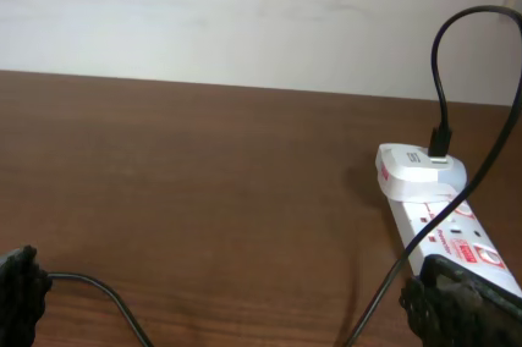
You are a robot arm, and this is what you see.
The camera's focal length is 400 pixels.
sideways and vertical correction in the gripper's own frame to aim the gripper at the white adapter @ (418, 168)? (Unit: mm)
right by 161, then down by 104

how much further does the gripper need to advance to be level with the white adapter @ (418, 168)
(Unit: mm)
227

